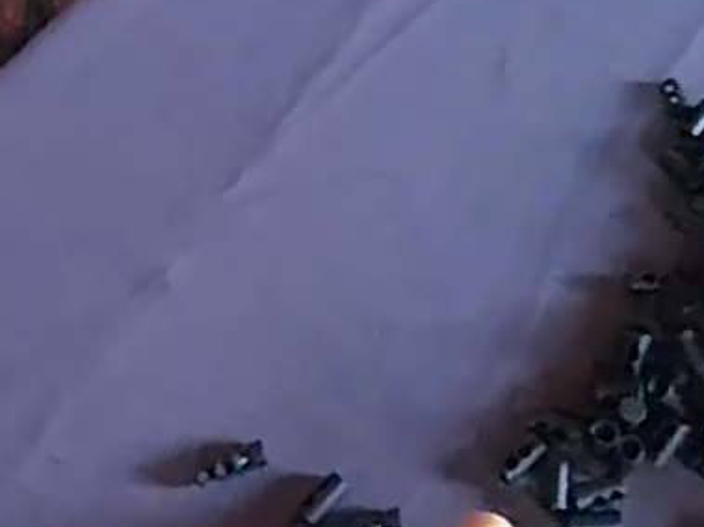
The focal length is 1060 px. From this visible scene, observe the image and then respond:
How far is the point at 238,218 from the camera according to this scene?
0.416 metres

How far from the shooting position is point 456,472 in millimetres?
363

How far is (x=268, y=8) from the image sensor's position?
0.452 metres

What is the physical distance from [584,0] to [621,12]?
18mm

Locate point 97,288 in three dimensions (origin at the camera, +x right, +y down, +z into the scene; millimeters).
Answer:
(-95, 9, 403)

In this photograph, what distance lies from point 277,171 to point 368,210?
1.58 inches

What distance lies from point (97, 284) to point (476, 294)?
14.2cm

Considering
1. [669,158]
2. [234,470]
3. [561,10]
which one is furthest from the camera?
[561,10]

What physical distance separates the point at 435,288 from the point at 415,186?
0.153 ft

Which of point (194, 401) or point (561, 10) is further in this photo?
point (561, 10)

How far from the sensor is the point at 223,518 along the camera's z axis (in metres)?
0.362

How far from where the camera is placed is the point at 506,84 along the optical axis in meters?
0.442

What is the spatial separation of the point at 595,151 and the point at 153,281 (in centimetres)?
18.0

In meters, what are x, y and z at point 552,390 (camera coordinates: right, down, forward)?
(0.070, 0.044, 0.374)

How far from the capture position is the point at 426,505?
358mm

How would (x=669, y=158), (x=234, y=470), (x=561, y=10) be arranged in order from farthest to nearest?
(x=561, y=10) > (x=669, y=158) > (x=234, y=470)

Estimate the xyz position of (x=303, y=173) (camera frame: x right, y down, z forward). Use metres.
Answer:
(-0.019, -0.036, 0.427)

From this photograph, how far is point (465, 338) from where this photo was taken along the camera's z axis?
0.390m

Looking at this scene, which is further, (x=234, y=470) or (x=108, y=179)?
(x=108, y=179)

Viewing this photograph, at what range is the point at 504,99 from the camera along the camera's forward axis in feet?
1.441

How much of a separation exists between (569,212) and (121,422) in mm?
183

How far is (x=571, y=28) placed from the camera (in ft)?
1.477
